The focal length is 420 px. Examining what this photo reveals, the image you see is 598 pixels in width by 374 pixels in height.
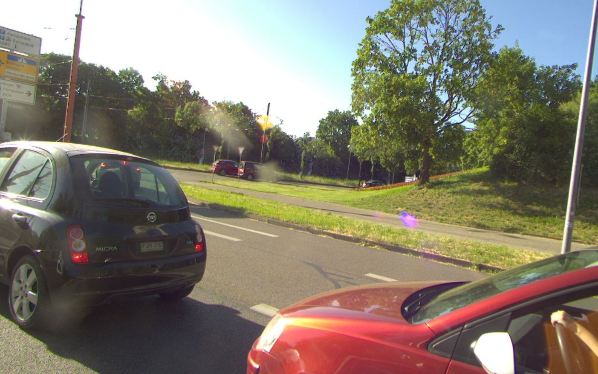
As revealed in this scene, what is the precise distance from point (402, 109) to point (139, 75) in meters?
66.1

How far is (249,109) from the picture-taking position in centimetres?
7785

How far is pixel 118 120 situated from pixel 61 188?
223 ft

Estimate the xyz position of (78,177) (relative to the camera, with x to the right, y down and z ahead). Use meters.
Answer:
(-1.89, -0.08, 3.71)

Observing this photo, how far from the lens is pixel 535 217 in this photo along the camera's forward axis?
16.4m

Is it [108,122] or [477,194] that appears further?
[108,122]

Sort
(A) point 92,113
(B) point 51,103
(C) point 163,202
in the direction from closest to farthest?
(C) point 163,202 < (A) point 92,113 < (B) point 51,103

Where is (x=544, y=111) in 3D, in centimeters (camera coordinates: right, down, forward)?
(1136, -335, 1889)

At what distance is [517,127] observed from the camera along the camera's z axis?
871 inches

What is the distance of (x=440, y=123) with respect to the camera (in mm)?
21654

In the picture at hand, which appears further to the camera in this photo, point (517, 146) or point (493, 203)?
point (517, 146)

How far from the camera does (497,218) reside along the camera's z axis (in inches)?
675

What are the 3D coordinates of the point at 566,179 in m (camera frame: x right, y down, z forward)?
(12.40, -0.34, 18.91)

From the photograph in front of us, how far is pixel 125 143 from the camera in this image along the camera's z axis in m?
70.7

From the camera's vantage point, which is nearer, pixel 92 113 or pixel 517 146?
pixel 517 146

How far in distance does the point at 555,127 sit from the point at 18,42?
26120 mm

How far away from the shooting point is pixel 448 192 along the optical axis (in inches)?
856

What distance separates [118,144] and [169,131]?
8.16 m

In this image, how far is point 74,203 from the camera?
11.8ft

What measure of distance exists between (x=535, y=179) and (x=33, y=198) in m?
21.3

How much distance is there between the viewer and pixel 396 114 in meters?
19.5

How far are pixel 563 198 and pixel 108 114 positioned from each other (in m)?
64.0

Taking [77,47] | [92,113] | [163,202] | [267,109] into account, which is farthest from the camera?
[92,113]
